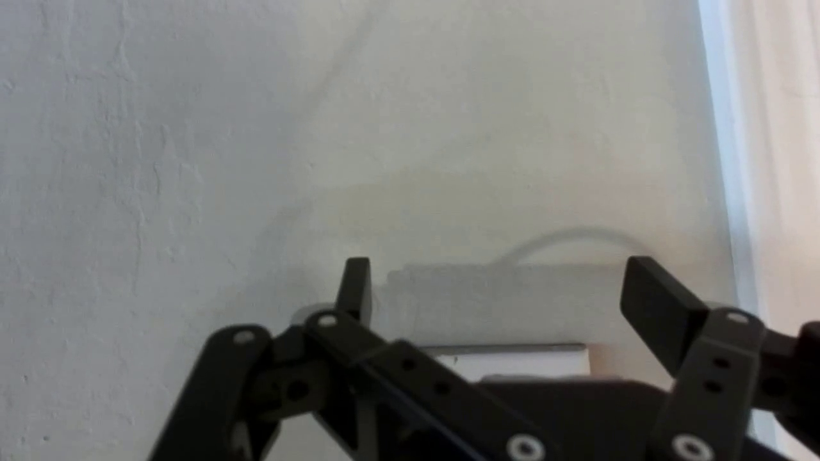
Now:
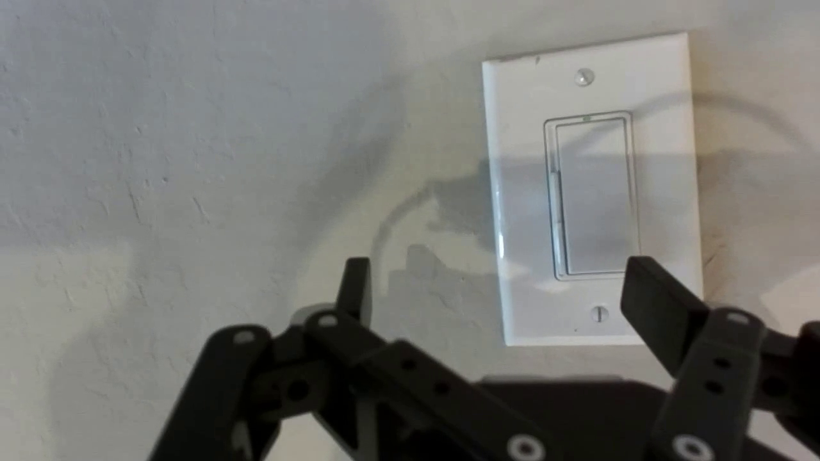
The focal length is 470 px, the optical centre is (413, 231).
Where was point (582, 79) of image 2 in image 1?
hidden
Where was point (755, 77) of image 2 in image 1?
hidden
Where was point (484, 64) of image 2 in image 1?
hidden
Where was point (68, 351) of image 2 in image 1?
out of view
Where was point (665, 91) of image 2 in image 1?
hidden
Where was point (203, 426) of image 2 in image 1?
on the gripper
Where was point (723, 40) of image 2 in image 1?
[622, 357]
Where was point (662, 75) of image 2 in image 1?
hidden
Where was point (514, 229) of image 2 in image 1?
out of view
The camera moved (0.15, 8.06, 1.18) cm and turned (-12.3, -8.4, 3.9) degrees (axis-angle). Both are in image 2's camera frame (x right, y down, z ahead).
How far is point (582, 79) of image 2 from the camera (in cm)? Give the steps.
Match in image 1: hidden, so can't triangulate
Depth ≈ 19.1 cm
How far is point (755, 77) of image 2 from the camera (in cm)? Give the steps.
Match in image 1: hidden, so can't triangulate
Depth ≈ 18.6 cm
